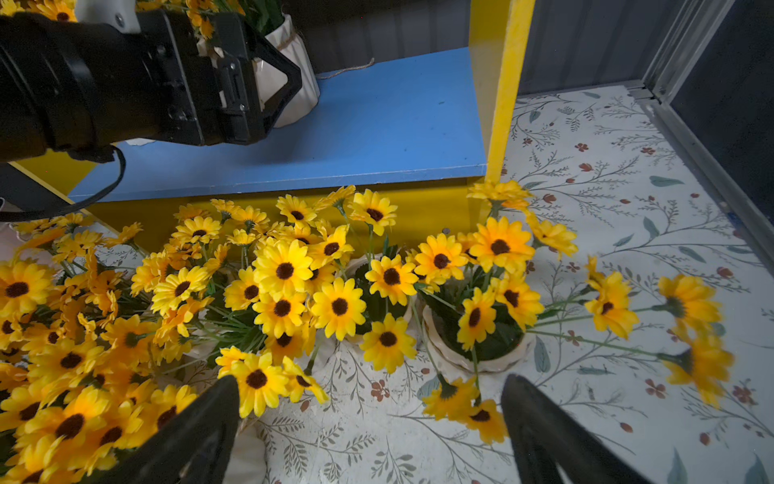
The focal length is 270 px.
**Question:** State whether the blue board located at 391,126 appears left or right of the gripper.
**Answer:** right

**Question:** State whether the white ribbed pot located at 286,39 appears left or right of the gripper.
**Answer:** left

**Question:** State whether the sunflower located at 501,247 appears left or right of the gripper.
**Answer:** right

**Question:** What depth does the camera see the white ribbed pot located at 286,39 at (inches)? Digits only.
**Answer:** 11.2

**Question:** What is the depth gap between the gripper fingertips and the sunflower located at 501,247, along the approach direction only (inches)? Digits only.
**Answer:** 3.6

**Question:** In the direction the gripper is pointing, how far off is the blue board located at 391,126 (inches)? Digits only.
**Answer:** 9.2

**Question:** In the gripper's frame of reference, is the white ribbed pot located at 286,39 up or down from the jaws' axis, and how much (inches)? Digits only. Count up as positive.
**Answer:** +5.3

**Question:** In the camera on the hand, the blue board located at 391,126 is how much up or down from the gripper center line (inches)? Digits only. Count up as positive.
**Answer:** +2.3

